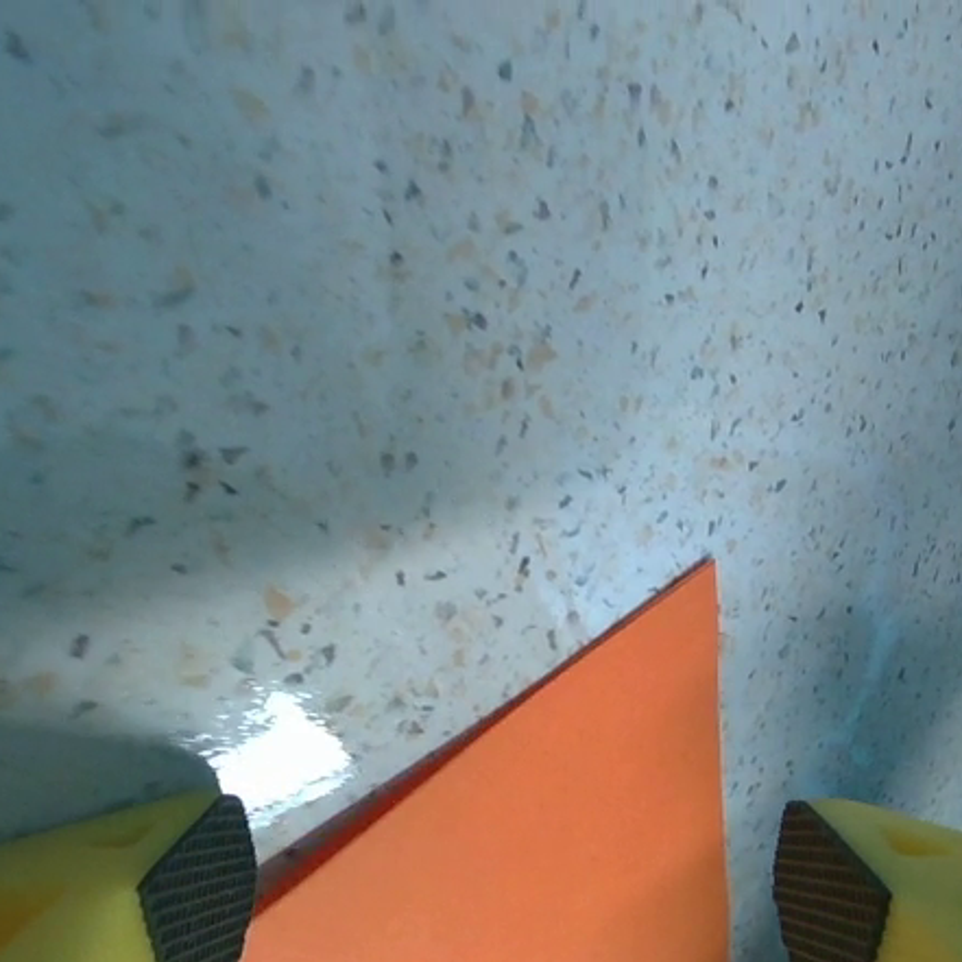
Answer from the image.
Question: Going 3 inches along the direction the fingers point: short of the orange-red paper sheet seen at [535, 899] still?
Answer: no

